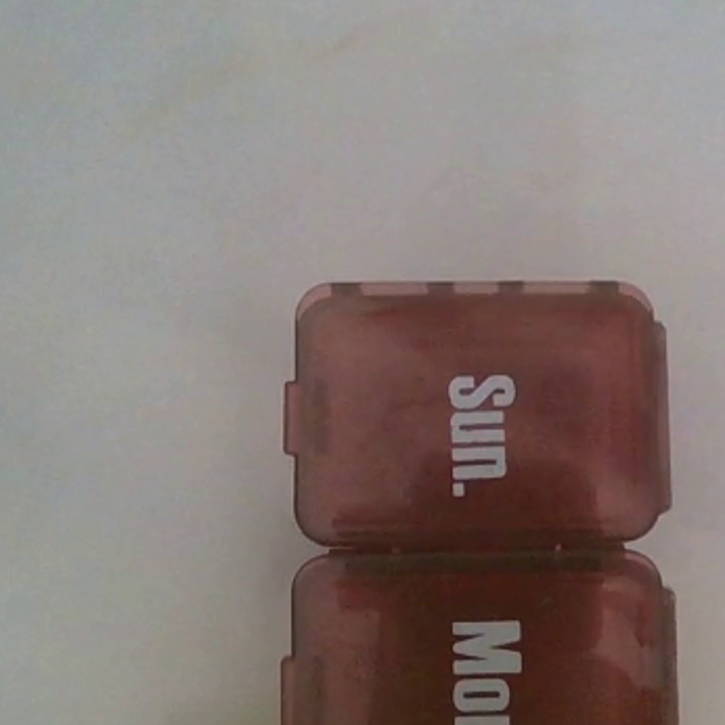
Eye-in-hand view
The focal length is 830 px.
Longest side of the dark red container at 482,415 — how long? About 3.9 cm.
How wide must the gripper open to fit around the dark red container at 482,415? About 2.7 cm.
